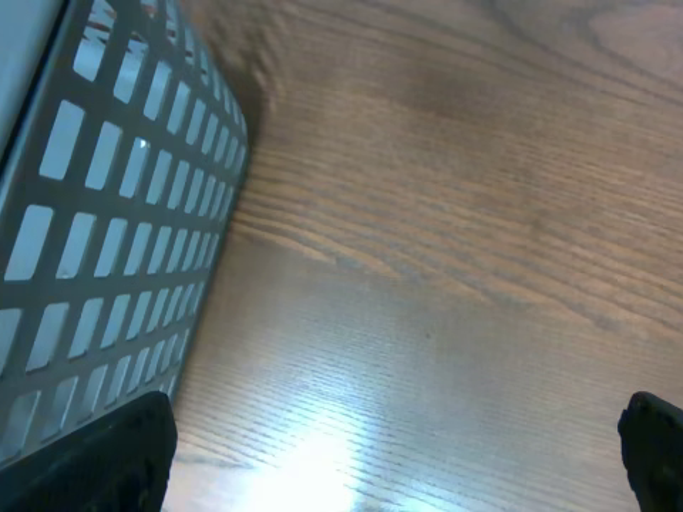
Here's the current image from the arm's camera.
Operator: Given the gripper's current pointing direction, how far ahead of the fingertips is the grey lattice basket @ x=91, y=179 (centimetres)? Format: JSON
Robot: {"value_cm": 10.8}
